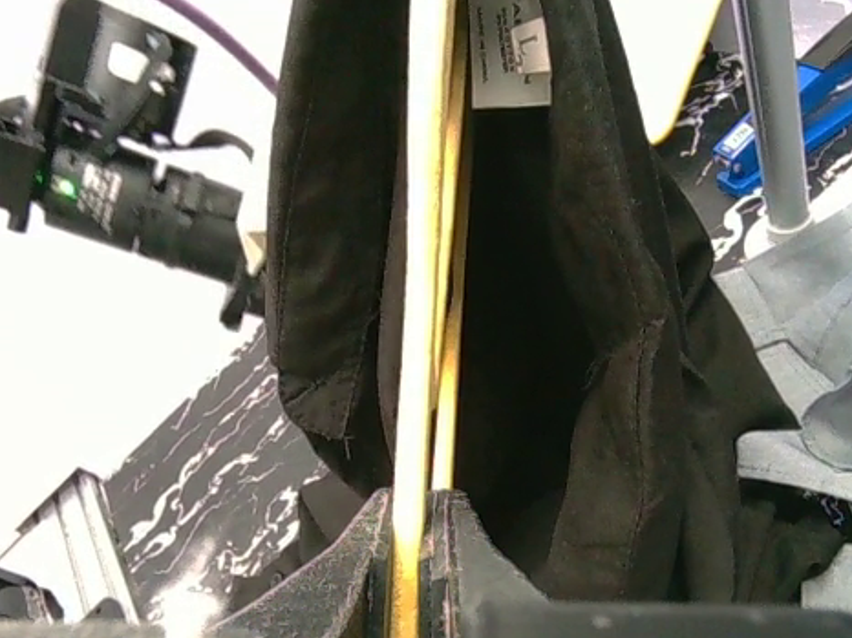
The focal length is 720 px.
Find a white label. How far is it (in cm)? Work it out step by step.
Pixel: (512, 79)
Edge pixels: (471, 42), (546, 39)
Span in the image = sqrt((546 - 471)**2 + (42 - 39)**2) = 75 px
Physical span ~ 1.7 cm
Distance = focal length * physical span / span in the image = 720 * 1.7 / 75 = 16.3 cm
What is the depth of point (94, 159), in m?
0.373
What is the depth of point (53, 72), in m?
0.353
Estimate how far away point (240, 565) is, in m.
0.571
